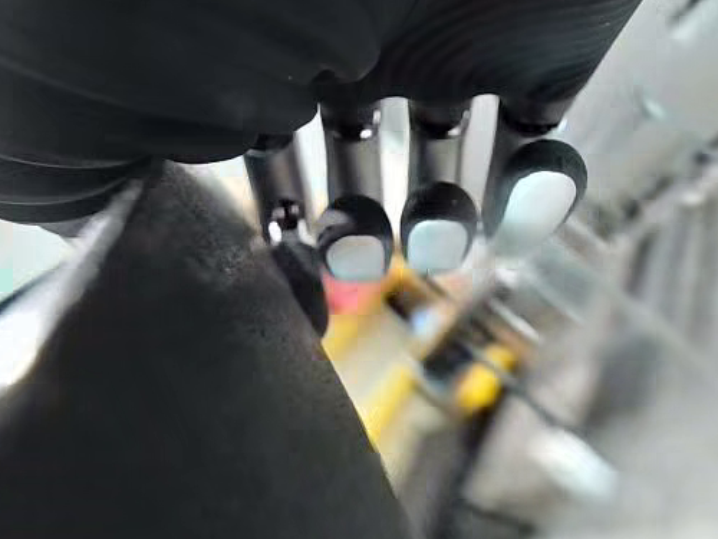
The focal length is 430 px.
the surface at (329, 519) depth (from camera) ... 7cm.
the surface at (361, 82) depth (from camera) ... 10cm.
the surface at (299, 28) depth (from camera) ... 6cm.
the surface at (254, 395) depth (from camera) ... 6cm.
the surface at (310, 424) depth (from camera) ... 6cm.
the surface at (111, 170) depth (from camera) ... 7cm.
